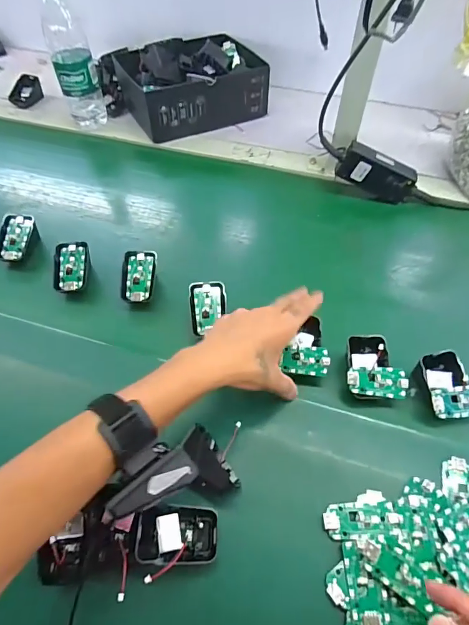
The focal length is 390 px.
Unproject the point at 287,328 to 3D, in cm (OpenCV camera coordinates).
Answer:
(5.2, 1.6, 39.2)

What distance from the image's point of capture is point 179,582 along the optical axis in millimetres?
364

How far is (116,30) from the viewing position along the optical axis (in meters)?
0.926

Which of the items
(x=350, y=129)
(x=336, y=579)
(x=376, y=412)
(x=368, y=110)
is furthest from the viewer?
(x=368, y=110)

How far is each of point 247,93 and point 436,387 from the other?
23.69 inches

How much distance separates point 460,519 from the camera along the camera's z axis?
356 mm

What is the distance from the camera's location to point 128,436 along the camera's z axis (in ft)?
0.956

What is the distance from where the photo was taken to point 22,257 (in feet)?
1.812

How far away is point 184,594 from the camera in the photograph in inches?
14.18

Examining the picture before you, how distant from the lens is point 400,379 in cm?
42.4

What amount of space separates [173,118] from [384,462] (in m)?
0.632

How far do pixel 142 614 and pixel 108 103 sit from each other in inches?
32.28

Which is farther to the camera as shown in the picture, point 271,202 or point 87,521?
point 271,202

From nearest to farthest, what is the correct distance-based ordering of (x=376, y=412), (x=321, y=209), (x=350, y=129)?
(x=376, y=412), (x=350, y=129), (x=321, y=209)

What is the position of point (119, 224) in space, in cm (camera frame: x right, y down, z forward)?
(-18.4, -14.1, 62.8)

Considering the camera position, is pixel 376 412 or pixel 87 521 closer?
pixel 87 521

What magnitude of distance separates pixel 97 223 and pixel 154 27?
2.115 feet

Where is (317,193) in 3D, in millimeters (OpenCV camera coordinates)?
(141, -201, 667)

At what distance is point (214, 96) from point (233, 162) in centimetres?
12.3

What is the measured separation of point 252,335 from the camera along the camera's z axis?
372 mm

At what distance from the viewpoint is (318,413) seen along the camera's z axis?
0.431 m

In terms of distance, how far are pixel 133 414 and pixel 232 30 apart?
1028mm

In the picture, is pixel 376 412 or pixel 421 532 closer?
pixel 421 532
